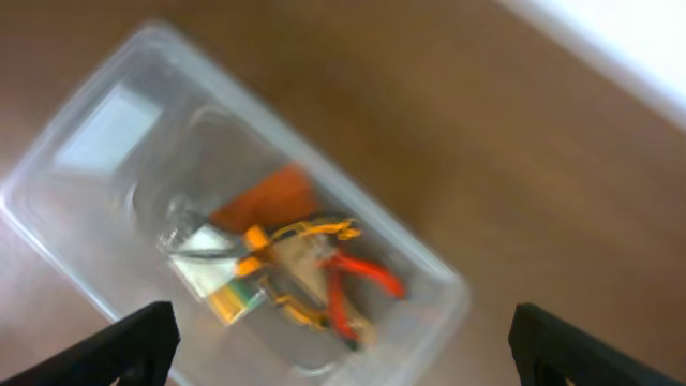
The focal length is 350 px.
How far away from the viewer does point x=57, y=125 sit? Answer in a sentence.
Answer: It's roughly 11.3 inches from the lens.
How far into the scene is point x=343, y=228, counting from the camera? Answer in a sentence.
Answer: That's 14.3 inches.
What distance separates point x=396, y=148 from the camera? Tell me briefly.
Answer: About 14.9 inches.
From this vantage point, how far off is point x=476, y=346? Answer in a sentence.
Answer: It's 13.9 inches away.
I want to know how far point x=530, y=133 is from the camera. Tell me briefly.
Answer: 14.9 inches, roughly.
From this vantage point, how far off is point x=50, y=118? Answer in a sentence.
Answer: That's 15.2 inches.
